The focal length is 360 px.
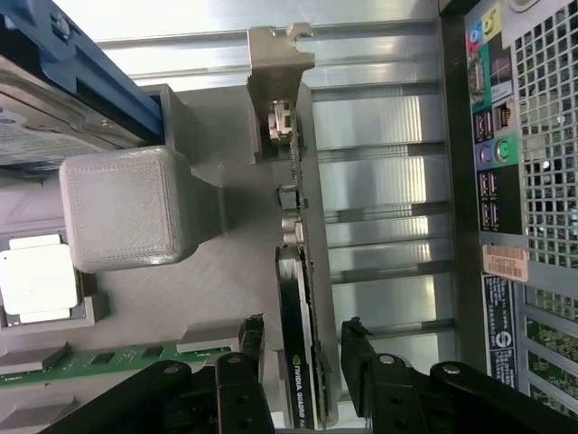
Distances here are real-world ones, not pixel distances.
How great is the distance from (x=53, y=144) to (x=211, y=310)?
0.127 metres

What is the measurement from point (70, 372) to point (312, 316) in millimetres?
148

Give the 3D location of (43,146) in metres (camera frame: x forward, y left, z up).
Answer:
(0.157, 0.109, 0.034)

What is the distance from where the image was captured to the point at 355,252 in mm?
235

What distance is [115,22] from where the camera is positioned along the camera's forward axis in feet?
0.737

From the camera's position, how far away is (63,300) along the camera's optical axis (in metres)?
0.204

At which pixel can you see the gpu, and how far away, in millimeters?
(303, 226), 151 millimeters

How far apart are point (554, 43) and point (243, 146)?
16.3cm

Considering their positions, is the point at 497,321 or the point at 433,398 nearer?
the point at 433,398

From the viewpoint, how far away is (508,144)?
7.36 inches

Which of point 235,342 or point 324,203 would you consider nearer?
point 235,342

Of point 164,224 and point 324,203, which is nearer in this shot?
point 164,224

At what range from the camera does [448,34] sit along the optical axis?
214 millimetres

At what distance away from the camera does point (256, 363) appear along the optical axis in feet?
0.342

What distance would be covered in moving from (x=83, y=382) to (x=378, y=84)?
267mm

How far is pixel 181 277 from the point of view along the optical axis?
0.224 meters

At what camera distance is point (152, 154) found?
8.3 cm

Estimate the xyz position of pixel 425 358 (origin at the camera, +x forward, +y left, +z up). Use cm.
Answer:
(23.7, -9.2, -9.2)
